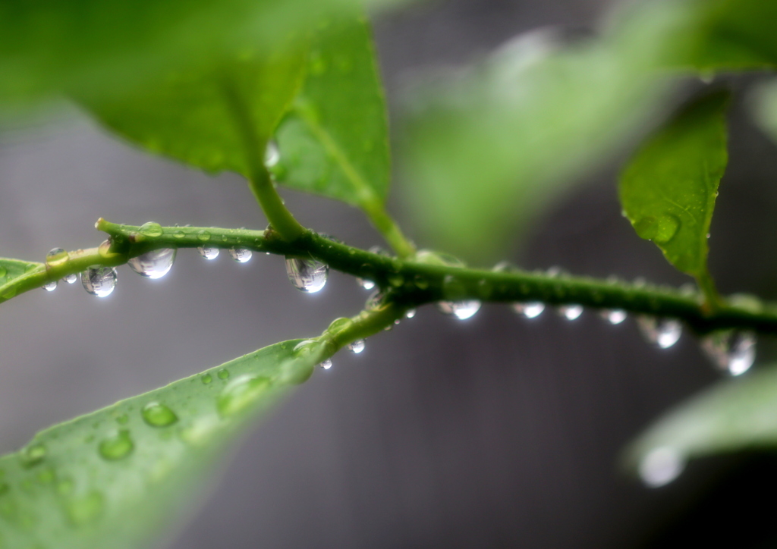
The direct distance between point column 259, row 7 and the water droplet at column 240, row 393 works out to 3 cm.
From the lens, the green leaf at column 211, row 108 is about 6 cm away.
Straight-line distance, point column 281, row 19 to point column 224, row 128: 2 cm.
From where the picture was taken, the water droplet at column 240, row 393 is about 6 cm away.
